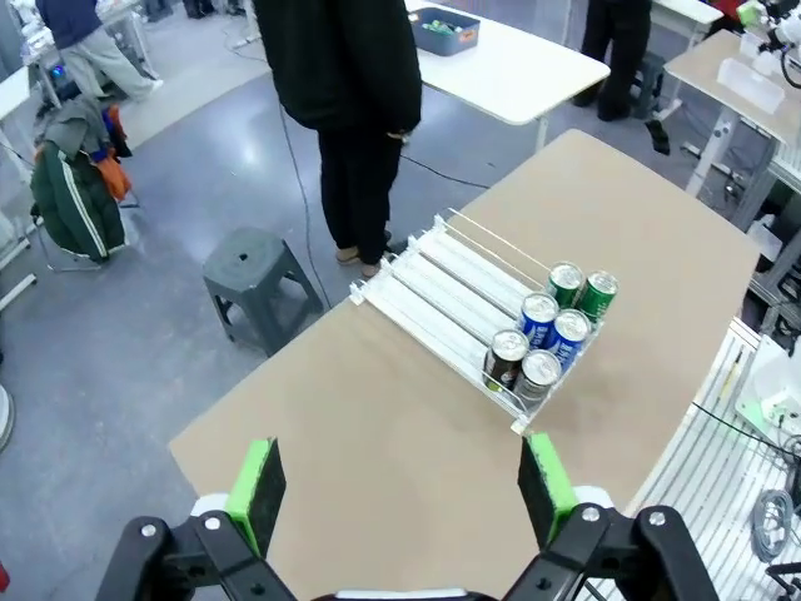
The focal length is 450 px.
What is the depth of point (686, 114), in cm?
265.2
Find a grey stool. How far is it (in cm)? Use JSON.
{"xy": [245, 268], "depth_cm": 146.9}
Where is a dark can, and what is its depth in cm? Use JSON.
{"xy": [507, 349], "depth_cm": 60.5}
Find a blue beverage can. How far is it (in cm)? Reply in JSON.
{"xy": [541, 307], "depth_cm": 61.8}
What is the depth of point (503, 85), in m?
1.223
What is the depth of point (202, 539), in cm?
9.0
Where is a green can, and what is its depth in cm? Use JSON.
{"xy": [566, 278], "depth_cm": 64.4}
